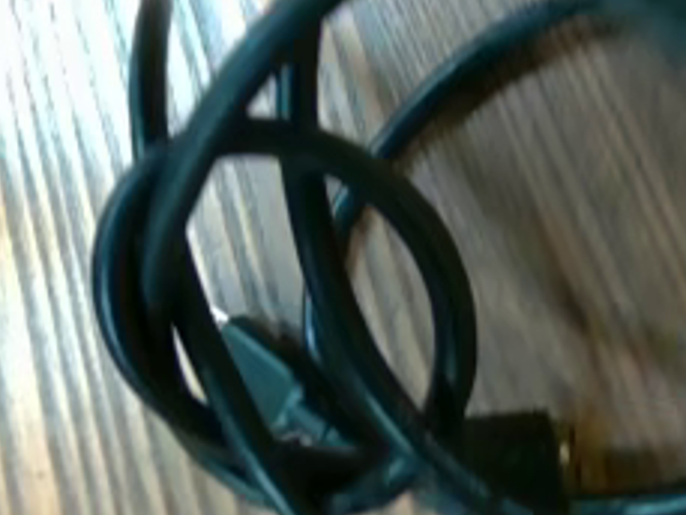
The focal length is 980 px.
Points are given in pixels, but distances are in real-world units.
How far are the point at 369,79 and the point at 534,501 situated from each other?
8.6 centimetres

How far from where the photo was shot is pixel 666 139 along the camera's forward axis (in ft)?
0.58

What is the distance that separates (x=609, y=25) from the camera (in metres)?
0.18

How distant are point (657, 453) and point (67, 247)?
0.420 feet

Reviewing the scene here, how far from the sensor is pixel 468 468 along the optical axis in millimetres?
154

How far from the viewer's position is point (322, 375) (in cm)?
18.0

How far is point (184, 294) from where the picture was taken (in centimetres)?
13.4

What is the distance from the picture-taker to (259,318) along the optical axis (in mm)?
197

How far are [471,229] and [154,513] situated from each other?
0.09m

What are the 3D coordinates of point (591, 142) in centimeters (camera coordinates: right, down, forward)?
(4.3, -2.0, 18.0)

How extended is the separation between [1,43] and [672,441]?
0.17m

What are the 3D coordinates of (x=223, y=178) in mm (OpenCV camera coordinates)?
(-26, -17, 204)

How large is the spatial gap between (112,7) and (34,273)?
0.06 metres

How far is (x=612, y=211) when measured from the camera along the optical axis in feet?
0.58

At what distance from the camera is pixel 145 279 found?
5.21 inches

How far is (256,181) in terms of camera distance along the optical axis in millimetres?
202

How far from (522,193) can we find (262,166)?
0.173 feet

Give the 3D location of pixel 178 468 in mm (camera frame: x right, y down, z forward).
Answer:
(-35, 44, 201)
